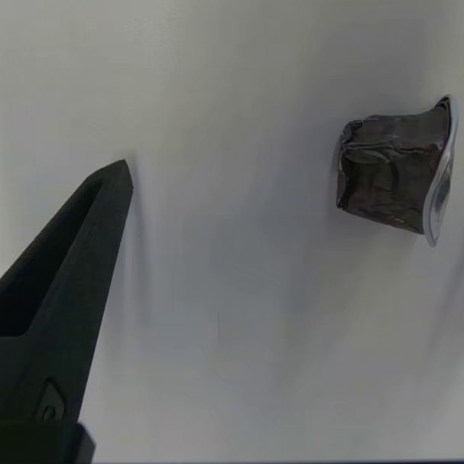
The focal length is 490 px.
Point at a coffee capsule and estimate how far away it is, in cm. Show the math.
Pixel: (395, 169)
Endpoints: (337, 143), (451, 173)
Size in pixels = sqrt((451 - 337)**2 + (173 - 143)**2) = 118 px
True size ~ 2.7 cm
Distance = focal length * true size / size in pixels = 490 * 2.7 / 118 = 11.2 cm
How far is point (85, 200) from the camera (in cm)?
10.4
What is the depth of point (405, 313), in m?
0.163
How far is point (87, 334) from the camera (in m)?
0.092
